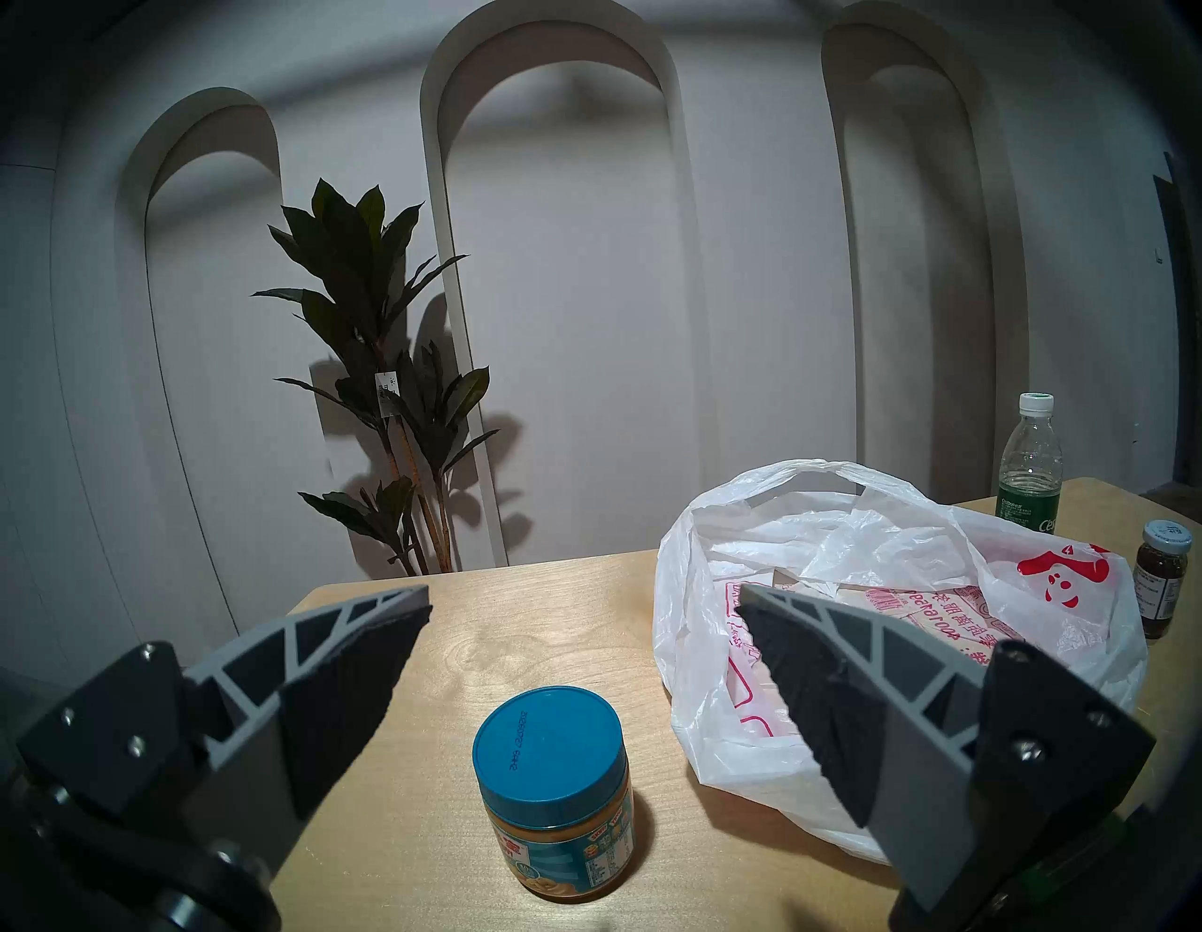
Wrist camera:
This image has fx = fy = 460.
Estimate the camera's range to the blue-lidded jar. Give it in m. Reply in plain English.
Roughly 0.201 m from the viewpoint.
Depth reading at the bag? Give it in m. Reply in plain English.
0.433 m.
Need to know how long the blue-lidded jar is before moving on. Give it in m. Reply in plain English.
It comes to about 0.106 m.
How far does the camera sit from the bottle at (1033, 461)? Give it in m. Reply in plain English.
Depth: 0.357 m.
